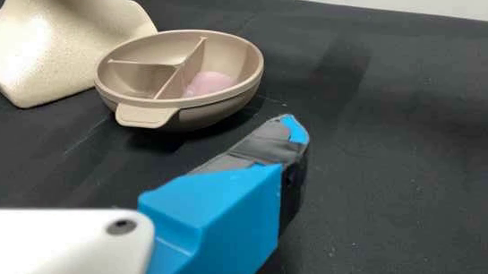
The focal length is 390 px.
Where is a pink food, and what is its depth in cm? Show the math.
Location: (208, 82)
Edge pixels: (187, 87), (230, 77)
Span in pixels = sqrt((230 - 187)^2 + (87 - 77)^2) = 44 px
Physical span ≈ 5.2 cm
Distance from the camera = focal length * physical span / span in pixels = 390 * 5.2 / 44 = 46.1 cm
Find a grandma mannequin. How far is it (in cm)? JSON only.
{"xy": [38, 48], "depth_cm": 42.5}
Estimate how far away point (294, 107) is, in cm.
40.2
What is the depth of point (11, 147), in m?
0.363
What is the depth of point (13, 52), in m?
0.417
